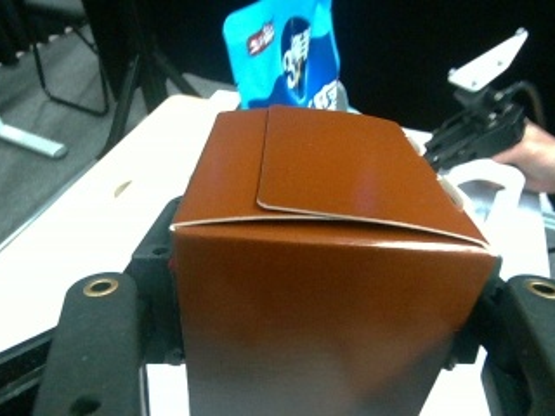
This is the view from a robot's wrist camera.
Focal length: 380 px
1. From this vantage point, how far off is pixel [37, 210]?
In this image, the depth of pixel [37, 210] is roughly 1.29 metres.
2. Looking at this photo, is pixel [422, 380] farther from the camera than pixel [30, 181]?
no
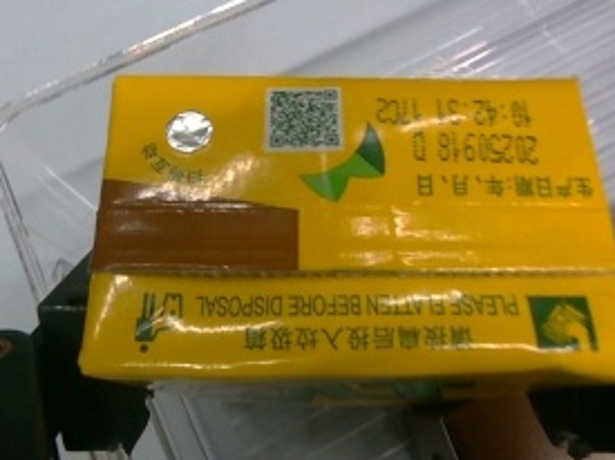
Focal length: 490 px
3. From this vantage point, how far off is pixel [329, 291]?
In this image, the depth of pixel [329, 291] is roughly 0.06 metres.
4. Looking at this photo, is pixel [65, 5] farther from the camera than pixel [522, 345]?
yes
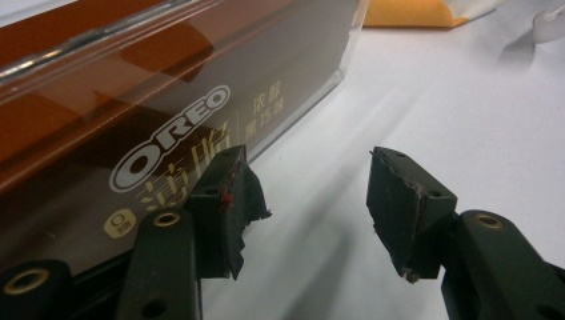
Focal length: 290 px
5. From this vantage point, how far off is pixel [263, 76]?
In this image, the depth of pixel [263, 76] is roughly 0.10 metres.
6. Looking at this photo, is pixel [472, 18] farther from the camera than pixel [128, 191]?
yes
